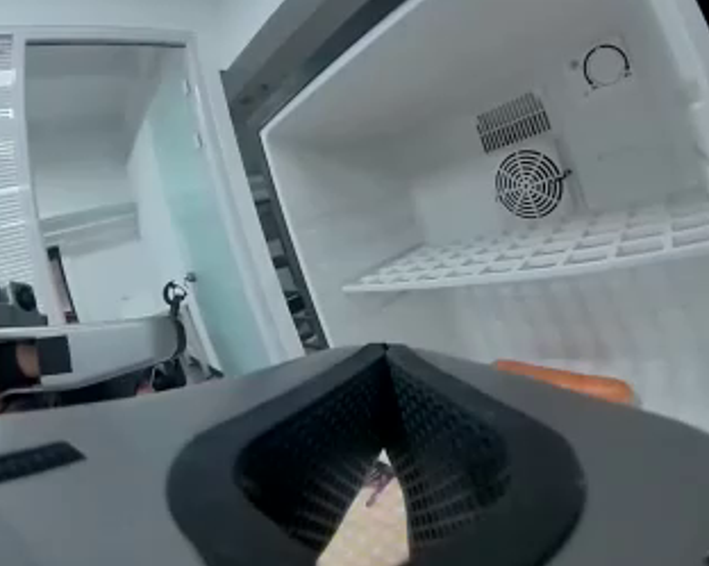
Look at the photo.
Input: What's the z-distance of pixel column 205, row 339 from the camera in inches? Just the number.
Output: 100.0
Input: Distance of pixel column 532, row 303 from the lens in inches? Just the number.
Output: 16.0
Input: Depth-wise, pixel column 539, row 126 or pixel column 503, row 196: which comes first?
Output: pixel column 539, row 126
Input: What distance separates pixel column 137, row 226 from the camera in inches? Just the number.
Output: 103.4
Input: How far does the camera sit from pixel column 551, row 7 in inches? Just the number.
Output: 6.4
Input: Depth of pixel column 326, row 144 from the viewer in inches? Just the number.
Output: 14.7
